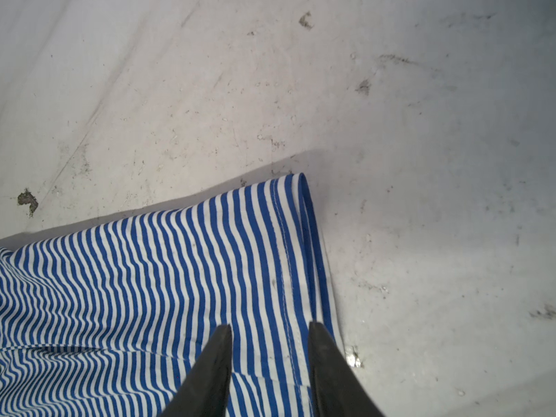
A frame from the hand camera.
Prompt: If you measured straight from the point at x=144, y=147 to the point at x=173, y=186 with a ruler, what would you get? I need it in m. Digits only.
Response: 0.041

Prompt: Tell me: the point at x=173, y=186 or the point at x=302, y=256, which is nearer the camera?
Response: point at x=302, y=256

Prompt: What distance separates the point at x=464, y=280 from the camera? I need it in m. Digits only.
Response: 0.134

